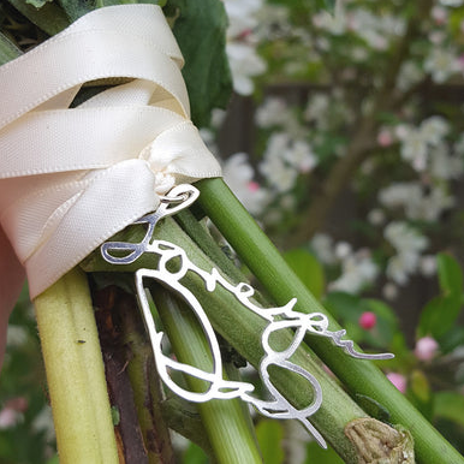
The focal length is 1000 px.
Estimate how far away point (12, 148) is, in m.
0.19
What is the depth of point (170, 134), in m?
0.19
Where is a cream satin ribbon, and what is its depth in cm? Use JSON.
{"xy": [79, 144], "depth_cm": 18.8}
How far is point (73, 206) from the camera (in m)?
0.19
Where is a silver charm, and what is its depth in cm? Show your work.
Position in the image: (243, 297)
Endpoints: (106, 242), (325, 441)
Apparent size = √((325 − 106)² + (441 − 242)²) = 296 px
Physical size ≈ 5.4 cm
Depth = focal length × physical size / apparent size = 1000 × 5.4 / 296 = 18.2 cm
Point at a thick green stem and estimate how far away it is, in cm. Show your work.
Position in the image: (251, 345)
Endpoints: (126, 235), (357, 460)
Apparent size = √((357 − 126)² + (460 − 235)²) = 322 px
Physical size ≈ 6.0 cm
Depth = focal length × physical size / apparent size = 1000 × 6.0 / 322 = 18.6 cm
